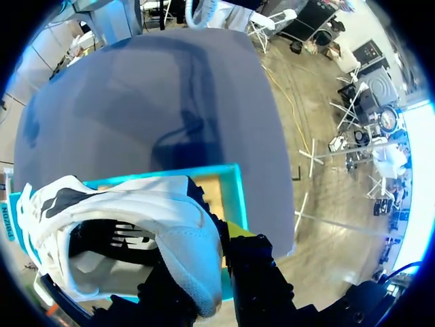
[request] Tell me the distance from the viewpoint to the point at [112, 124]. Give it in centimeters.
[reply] ~33.4cm
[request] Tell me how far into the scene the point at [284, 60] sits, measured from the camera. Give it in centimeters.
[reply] ~148.5cm
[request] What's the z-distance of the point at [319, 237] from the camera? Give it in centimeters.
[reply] ~136.5cm
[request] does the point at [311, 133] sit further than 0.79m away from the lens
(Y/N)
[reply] Y
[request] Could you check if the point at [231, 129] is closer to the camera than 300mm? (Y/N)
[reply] N
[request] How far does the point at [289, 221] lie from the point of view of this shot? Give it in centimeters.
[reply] ~41.2cm
